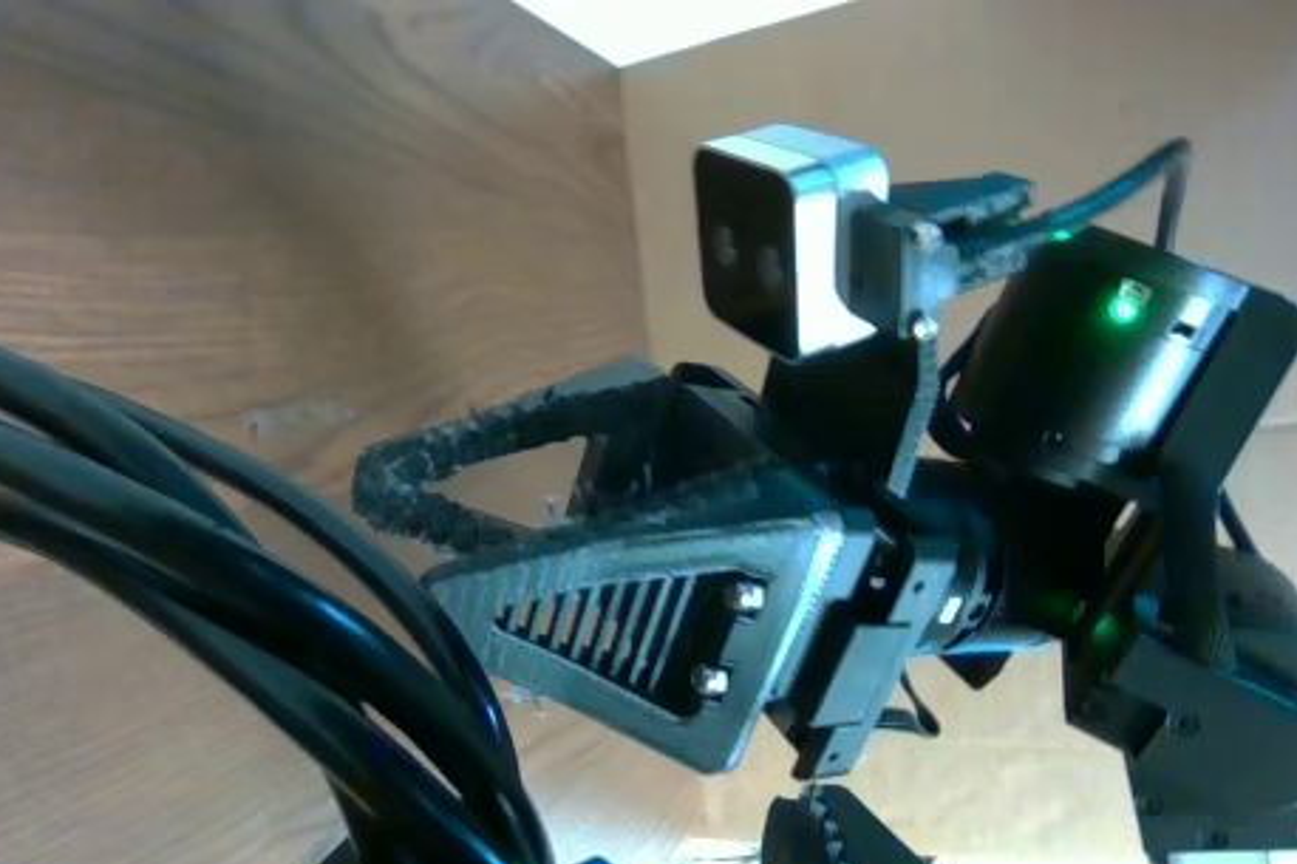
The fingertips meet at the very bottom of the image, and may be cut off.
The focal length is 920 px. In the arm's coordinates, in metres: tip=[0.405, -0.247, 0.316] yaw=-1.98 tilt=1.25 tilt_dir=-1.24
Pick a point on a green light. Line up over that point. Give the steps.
Green light: pixel (1122, 298)
Spot straight below the gripper: left of the picture
Error right in the picture ≈ 0.149 m
Error up in the picture ≈ 0.116 m
Picture right, in the arm's axes = (cos(yaw), sin(yaw)) = (cos(-1.98), sin(-1.98)) = (-0.398, -0.917)
Picture up, in the arm's axes = (-sin(yaw), cos(yaw)) = (0.917, -0.398)
Move = error right × picture right + error up × picture up = 0.149 × (-0.398, -0.917) + 0.116 × (0.917, -0.398) = (0.047, -0.183) m
Target = tip + move = (0.405, -0.247) + (0.047, -0.183) = (0.452, -0.430) m
Length of the move = √(0.047² + (-0.183)²) = 0.189 m
Lined up before moving (within 0.02 m)? 0.189 ≥ 0.02, so no
